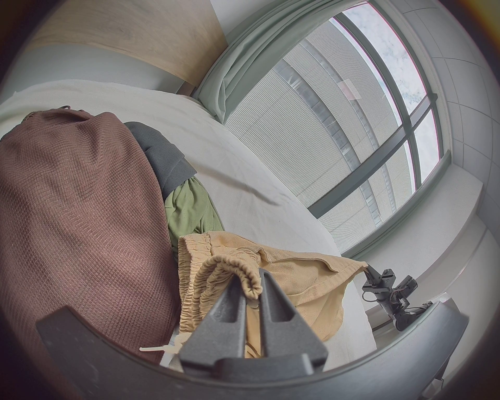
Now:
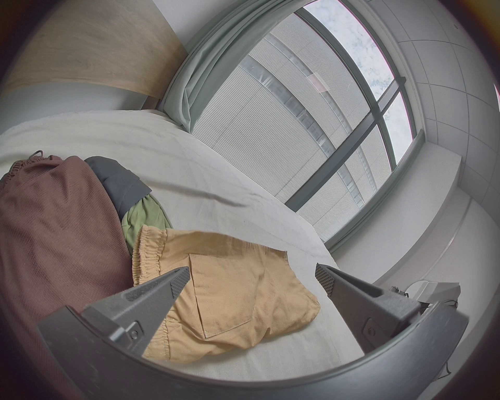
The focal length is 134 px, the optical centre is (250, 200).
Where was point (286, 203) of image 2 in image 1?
[308, 209]
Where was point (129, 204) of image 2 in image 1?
[175, 182]
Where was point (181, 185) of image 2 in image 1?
[222, 173]
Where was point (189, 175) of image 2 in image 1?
[227, 164]
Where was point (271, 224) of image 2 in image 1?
[300, 228]
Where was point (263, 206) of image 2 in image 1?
[292, 208]
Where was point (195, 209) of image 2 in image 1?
[237, 201]
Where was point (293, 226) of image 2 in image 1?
[317, 233]
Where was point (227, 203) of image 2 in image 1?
[264, 200]
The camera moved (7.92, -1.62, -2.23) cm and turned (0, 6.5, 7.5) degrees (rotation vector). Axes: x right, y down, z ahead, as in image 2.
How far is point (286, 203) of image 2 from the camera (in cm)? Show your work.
Match in image 1: (308, 209)
Lens distortion: small
Without the rotation = (308, 209) rotated by (0, -6.5, -7.5) degrees = (291, 202)
Parallax in x = 291 − 286 = 5 px, too small to triangulate
Depth by eye ≈ 150.5 cm
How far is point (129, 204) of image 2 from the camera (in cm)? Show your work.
Match in image 1: (175, 182)
Lens distortion: too large to triangulate
Depth by eye ≈ 17.5 cm
